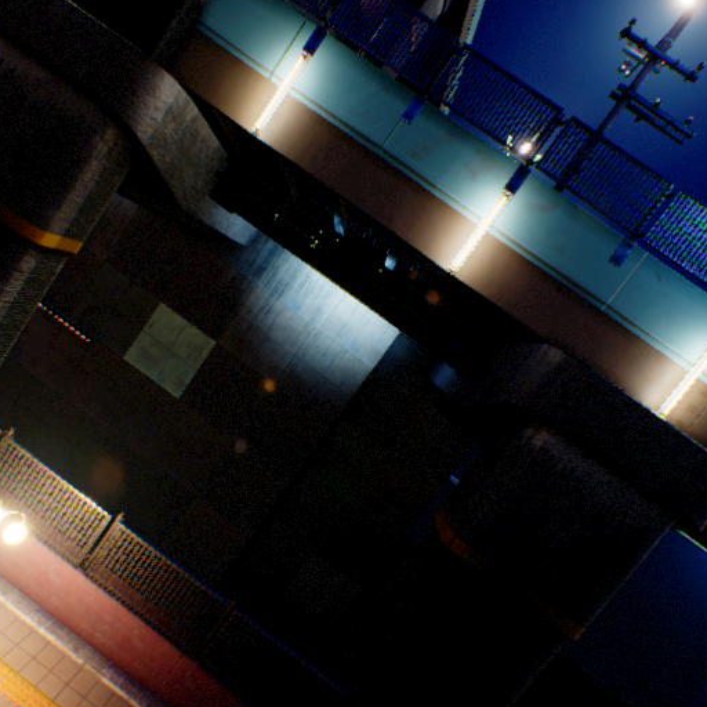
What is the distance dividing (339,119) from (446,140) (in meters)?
2.28

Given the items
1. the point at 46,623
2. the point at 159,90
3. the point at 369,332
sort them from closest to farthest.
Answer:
the point at 46,623
the point at 159,90
the point at 369,332

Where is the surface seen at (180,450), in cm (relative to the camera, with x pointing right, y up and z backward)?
(-756, -420, -1908)

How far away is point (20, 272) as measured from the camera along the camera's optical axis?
9.33 metres

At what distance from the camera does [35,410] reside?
19.3 meters

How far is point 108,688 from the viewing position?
7398mm

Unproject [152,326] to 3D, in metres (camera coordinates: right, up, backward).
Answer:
(-8.68, 1.21, -18.78)

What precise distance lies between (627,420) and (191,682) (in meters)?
9.17

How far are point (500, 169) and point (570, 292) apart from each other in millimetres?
2892

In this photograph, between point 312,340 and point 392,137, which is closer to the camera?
point 392,137

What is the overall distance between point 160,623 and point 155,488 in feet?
42.2

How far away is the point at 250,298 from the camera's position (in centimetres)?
1846

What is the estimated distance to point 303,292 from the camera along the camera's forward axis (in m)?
18.3

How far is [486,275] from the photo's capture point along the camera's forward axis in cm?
924

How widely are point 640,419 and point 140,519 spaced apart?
63.7 ft

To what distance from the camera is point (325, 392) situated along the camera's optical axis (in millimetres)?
18544

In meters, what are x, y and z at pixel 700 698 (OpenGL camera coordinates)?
(30.94, -30.64, -40.91)

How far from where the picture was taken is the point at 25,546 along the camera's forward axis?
772 centimetres

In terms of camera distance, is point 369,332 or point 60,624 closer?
point 60,624

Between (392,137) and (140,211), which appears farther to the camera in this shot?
(140,211)

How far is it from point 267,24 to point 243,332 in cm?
1154

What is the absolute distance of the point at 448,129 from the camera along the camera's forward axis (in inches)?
356

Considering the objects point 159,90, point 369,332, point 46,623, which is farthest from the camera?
point 369,332
